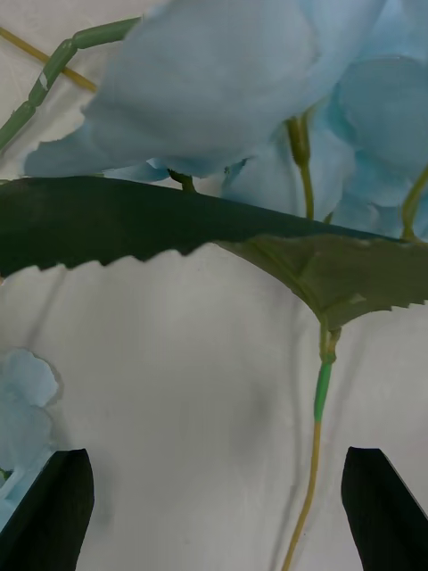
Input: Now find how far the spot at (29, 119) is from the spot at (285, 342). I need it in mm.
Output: about 152 millimeters
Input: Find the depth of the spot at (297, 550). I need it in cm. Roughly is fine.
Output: about 19 centimeters
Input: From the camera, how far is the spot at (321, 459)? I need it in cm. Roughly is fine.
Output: about 17 centimeters
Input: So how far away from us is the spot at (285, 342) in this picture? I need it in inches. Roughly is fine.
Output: about 6 inches
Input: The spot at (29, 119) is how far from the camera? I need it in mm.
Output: about 156 millimeters
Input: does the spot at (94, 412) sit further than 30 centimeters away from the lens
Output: nope
